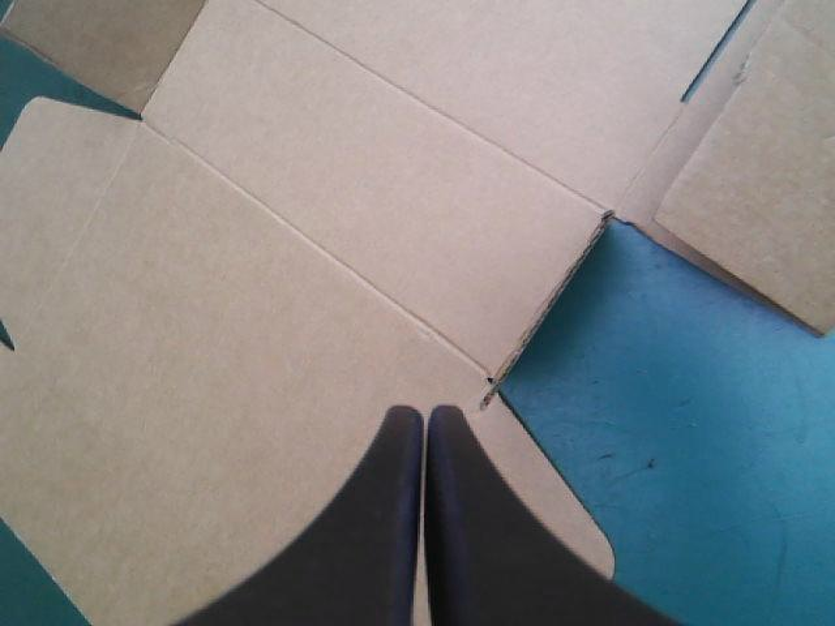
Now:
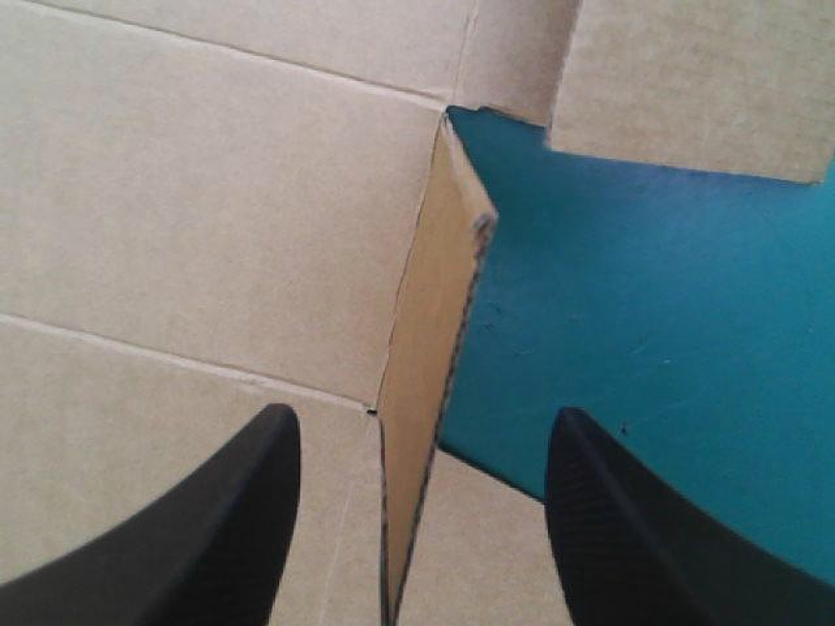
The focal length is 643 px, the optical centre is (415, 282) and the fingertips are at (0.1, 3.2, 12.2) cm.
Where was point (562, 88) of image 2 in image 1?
[671, 192]
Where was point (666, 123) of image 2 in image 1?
[720, 238]
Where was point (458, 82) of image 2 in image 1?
[619, 204]
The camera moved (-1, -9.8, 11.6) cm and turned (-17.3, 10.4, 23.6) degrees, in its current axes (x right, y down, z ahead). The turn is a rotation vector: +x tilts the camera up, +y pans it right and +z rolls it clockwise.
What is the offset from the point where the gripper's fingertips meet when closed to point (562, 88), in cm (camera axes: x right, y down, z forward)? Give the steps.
Match in image 1: (671, 192)
Lens distortion: small
Corrected for the turn = (671, 192) rotated by (17.3, -10.4, -23.6) degrees = (466, -88)
Shift in y = -88 − 88 = -176 px
Pixels from centre = -88 − 282 = -370 px
Depth = (focal length × move down − pixels from centre × move ahead) / shift = (643 × (-9.8) − (-370) × 11.6) / (-176) = (-6301.4 − (-4292)) / (-176) = -2009.4 / (-176) = 11.4 cm
Right of the camera = (x − centre x) × depth / focal length = (562 − 415) × 11.4 / 643 = 2.6 cm
Down from the camera = (y − centre y) × depth / focal length = (88 − 282) × 11.4 / 643 = -3.4 cm
Offset = (right, down, depth) − fingertips = (2.6, -3.4, 11.4) − (0.1, 3.2, 12.2) = (2.5, -6.6, -0.8) cm
Between the fingers? no
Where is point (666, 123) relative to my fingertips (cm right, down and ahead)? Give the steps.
Match in image 1: (720, 238)
Lens distortion: small
Corrected for the turn = (720, 238) rotated by (17.3, -10.4, -23.6) degrees = (527, -55)
Shift in y = -55 − 123 = -178 px
Pixels from centre = -55 − 282 = -337 px
Depth = (focal length × move down − pixels from centre × move ahead) / shift = (643 × (-9.8) − (-337) × 11.6) / (-178) = (-6301.4 − (-3909.2)) / (-178) = -2392.2 / (-178) = 13.4 cm
Right of the camera = (x − centre x) × depth / focal length = (666 − 415) × 13.4 / 643 = 5.2 cm
Down from the camera = (y − centre y) × depth / focal length = (123 − 282) × 13.4 / 643 = -3.3 cm
Offset = (right, down, depth) − fingertips = (5.2, -3.3, 13.4) − (0.1, 3.2, 12.2) = (5.1, -6.5, 1.2) cm
Between the fingers? no
